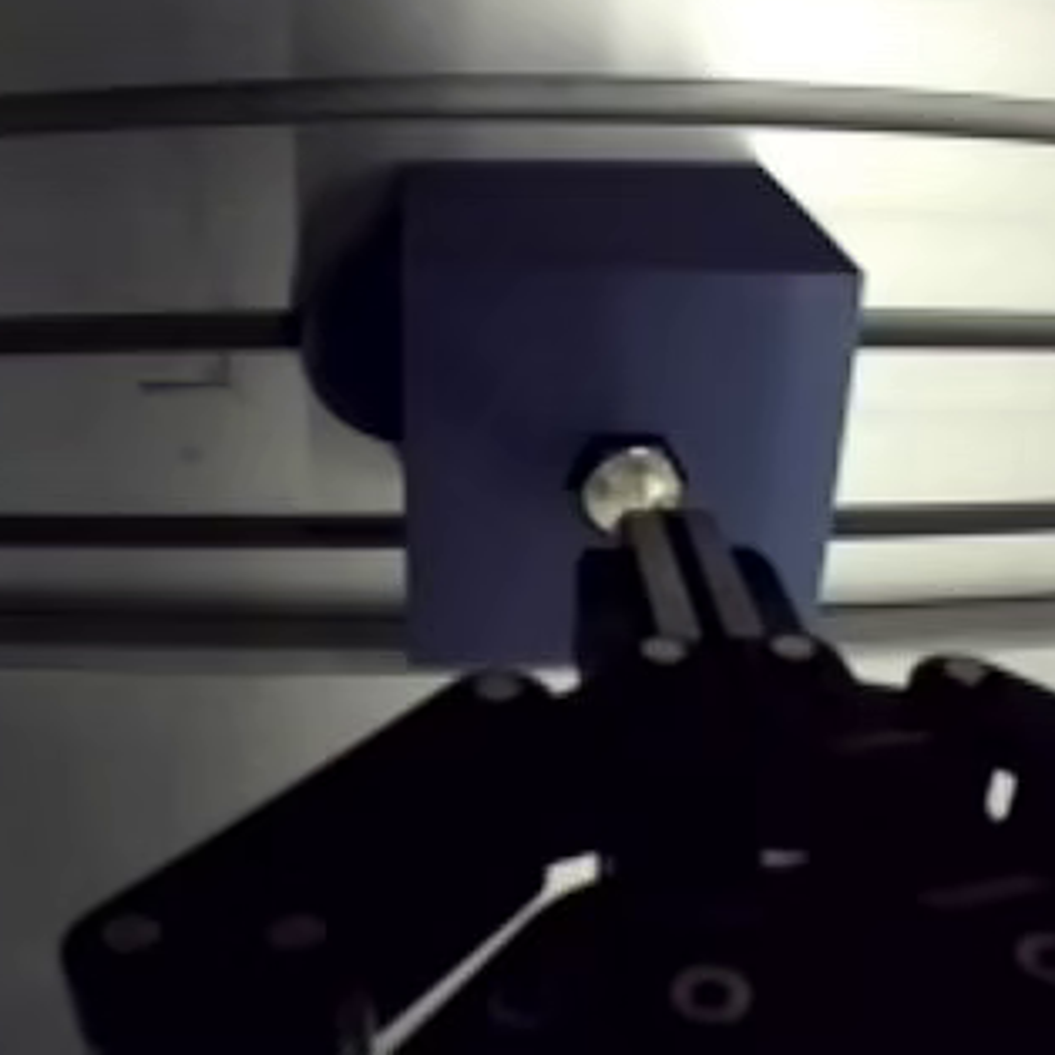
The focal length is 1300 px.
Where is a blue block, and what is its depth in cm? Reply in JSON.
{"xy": [633, 293], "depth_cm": 19.9}
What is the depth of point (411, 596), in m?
0.221
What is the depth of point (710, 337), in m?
0.202
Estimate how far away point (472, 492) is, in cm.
21.3
